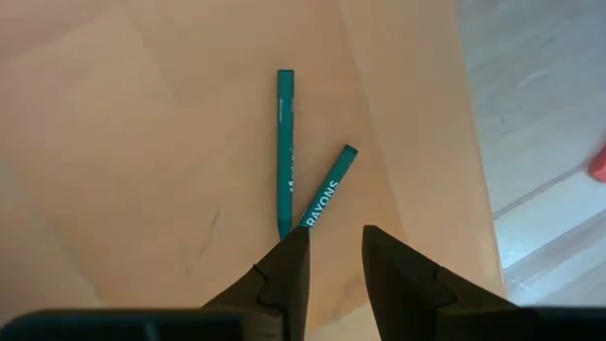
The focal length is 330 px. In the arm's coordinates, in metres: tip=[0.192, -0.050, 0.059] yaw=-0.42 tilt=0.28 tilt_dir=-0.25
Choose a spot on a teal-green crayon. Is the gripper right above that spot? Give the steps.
Teal-green crayon: pixel (328, 188)
Going straight down, the gripper lands at: (292, 186)
Offset right in the image ≈ 0.019 m
Offset up in the image ≈ -0.004 m
Image right, in the arm's axes = (cos(yaw), sin(yaw)) = (cos(-0.42), sin(-0.42)) = (0.913, -0.408)
Image up, in the arm's axes = (-sin(yaw), cos(yaw)) = (0.408, 0.913)
Move = offset right × image right + offset up × image up = 0.019 × (0.913, -0.408) + (-0.004) × (0.408, 0.913) = (0.016, -0.011) m
Target = tip + move = (0.192, -0.050) + (0.016, -0.011) = (0.208, -0.061) m
Distance to move = √(0.016² + (-0.011)²) = 0.019 m
Lined up (within 0.02 m)? 0.019 < 0.02, so yes
